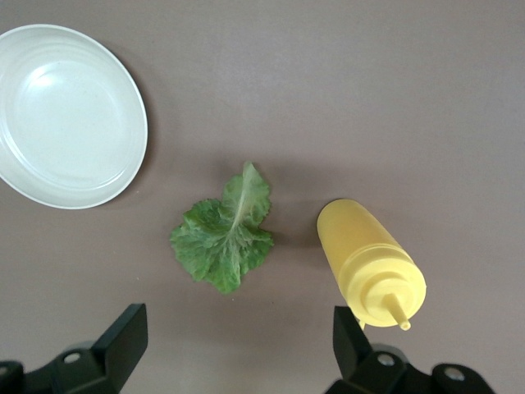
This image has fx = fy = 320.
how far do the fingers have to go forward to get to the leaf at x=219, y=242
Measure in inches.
9.0 in
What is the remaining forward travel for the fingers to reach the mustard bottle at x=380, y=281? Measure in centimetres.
6.9 cm
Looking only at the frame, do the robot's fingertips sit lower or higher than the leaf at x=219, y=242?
Lower
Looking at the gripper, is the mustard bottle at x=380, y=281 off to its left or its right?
Right
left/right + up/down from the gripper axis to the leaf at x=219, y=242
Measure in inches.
1.7 in left; 0.8 in down
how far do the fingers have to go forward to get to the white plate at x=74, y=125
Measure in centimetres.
22.2 cm
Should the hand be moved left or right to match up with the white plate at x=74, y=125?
Left
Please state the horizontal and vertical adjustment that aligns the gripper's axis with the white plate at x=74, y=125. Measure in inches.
8.3 in left; 4.8 in up
